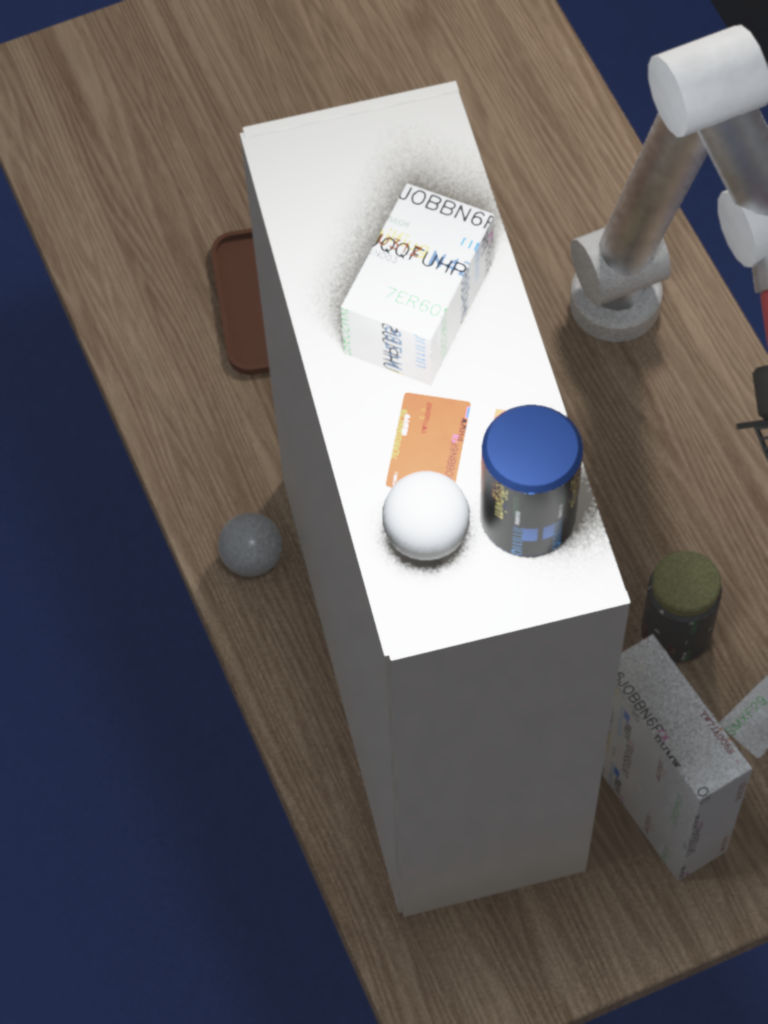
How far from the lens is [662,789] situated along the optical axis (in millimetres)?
2215

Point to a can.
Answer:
[530, 479]

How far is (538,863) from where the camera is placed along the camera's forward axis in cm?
227.6

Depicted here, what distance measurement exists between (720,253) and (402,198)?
1963 mm

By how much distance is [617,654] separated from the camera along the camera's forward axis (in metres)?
1.868

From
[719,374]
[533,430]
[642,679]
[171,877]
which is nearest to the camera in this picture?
[533,430]

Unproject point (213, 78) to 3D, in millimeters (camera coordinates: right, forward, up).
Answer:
(-200, 2789, 508)

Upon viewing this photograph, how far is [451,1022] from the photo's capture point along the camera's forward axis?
2.268 m

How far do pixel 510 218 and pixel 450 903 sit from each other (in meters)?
0.809

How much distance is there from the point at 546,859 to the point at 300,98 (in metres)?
0.989

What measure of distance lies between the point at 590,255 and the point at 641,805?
0.592 metres

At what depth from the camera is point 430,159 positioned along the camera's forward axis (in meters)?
1.975

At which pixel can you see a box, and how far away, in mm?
(418, 284), 1834 mm

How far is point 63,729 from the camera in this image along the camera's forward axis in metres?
3.409

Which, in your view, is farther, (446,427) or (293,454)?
(293,454)

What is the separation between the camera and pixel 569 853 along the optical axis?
2.273 metres

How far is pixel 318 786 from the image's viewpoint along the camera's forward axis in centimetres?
238.0

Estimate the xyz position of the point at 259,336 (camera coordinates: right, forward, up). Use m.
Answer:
(-0.137, 2.621, 0.193)

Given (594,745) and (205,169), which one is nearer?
(594,745)
